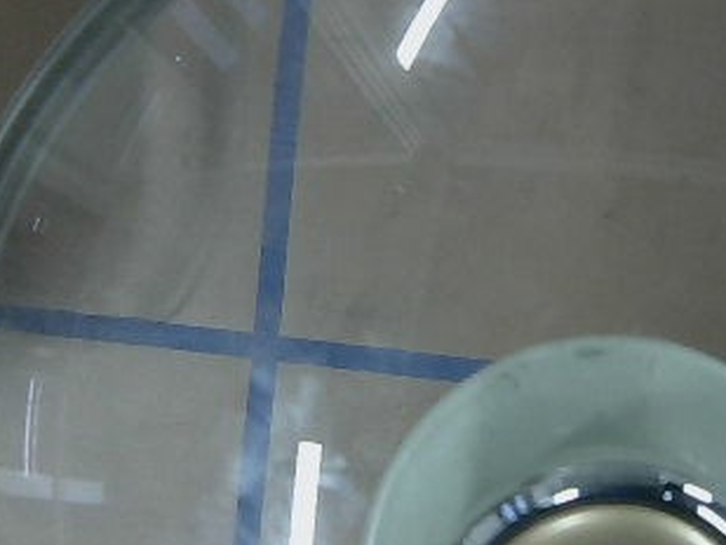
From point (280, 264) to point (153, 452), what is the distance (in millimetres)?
79

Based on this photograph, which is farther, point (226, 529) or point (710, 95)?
point (226, 529)

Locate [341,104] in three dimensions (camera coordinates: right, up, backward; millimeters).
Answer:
(-7, 57, -371)

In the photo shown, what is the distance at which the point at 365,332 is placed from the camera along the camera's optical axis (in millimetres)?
416

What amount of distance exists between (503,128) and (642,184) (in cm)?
5.8

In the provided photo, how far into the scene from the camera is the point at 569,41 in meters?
0.36

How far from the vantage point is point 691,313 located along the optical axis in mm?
402

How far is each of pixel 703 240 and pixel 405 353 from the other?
0.12 meters

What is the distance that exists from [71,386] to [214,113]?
0.11 metres

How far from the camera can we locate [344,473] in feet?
1.35

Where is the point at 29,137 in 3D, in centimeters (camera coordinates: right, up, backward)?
(-5.8, 2.4, -20.3)

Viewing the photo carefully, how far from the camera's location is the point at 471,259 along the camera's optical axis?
40.5 centimetres

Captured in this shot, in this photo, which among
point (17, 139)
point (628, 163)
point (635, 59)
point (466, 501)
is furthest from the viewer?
point (628, 163)

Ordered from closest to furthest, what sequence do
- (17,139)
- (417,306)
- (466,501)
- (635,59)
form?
(466,501) < (17,139) < (635,59) < (417,306)

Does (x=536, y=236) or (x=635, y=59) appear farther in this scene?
(x=536, y=236)

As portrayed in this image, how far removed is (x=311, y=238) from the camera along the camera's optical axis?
40.4 cm

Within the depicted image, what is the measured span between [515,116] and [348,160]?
6.0 cm

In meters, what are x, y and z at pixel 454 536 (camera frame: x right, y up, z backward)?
(0.014, -0.040, -0.165)

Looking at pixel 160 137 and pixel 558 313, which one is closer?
pixel 160 137

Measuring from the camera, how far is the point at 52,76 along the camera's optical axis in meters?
0.20

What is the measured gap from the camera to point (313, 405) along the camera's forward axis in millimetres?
414

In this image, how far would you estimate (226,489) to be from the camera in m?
0.40

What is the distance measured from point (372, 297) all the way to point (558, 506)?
274 millimetres
